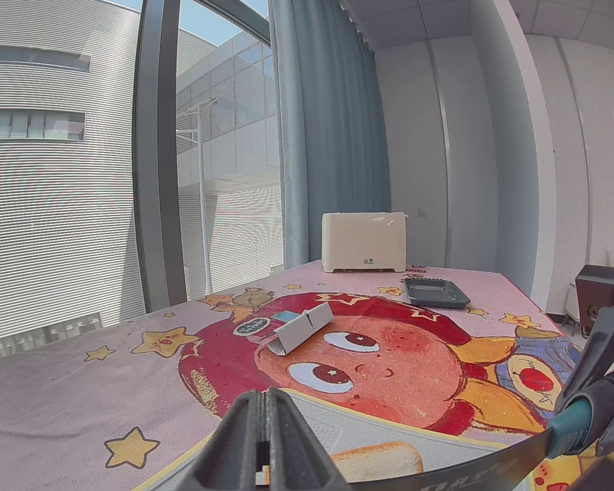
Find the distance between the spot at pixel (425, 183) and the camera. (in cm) 263.4 centimetres, roughly.
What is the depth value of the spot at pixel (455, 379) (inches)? Roughly 7.9 inches.
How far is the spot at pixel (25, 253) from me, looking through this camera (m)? Around 0.386 metres.
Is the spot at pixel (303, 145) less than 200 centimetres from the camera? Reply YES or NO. YES.
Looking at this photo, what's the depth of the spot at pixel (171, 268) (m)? About 0.638 metres from the camera.
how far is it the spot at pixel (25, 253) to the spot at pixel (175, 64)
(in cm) They're about 71.8 centimetres apart.
